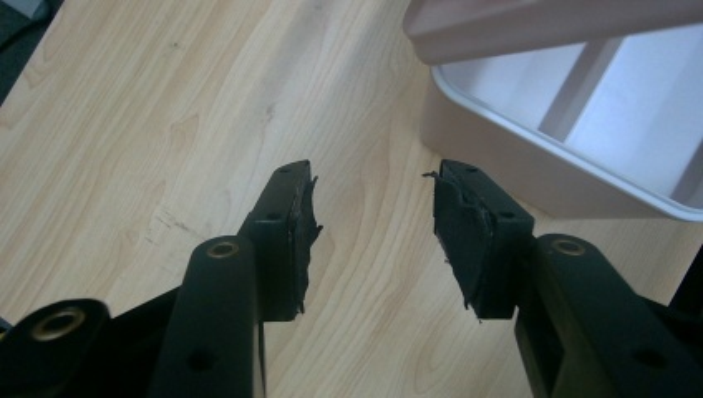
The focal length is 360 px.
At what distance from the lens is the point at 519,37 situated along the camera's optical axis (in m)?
0.117

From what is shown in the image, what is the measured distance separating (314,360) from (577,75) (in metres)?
0.275

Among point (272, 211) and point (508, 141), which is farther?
point (508, 141)

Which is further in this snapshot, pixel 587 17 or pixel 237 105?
pixel 237 105

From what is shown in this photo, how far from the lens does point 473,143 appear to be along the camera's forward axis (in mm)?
219

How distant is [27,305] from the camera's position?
13.06 inches

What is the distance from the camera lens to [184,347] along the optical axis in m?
0.053

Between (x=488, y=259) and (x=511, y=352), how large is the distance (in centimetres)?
24.8

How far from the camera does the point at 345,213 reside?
0.306 meters

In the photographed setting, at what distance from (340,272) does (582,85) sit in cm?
21.2

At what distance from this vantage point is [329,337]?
0.300 metres

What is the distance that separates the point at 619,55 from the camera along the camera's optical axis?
19.2cm

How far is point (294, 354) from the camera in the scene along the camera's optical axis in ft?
0.990

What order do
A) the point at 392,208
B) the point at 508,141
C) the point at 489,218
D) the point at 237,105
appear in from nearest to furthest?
the point at 489,218
the point at 508,141
the point at 392,208
the point at 237,105

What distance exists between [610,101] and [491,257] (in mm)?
166

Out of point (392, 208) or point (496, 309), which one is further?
point (392, 208)

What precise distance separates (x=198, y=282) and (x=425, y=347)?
10.37 inches

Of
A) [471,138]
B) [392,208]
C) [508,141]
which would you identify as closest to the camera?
[508,141]

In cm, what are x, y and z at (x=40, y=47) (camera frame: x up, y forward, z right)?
(15.0, 35.3, -30.7)

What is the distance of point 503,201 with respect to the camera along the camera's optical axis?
87 mm

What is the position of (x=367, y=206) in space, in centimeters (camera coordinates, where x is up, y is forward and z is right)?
(-0.6, 30.4, 1.3)

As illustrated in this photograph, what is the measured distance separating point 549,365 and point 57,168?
423 millimetres

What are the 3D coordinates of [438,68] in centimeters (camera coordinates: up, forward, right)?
(6.4, 17.7, 4.3)
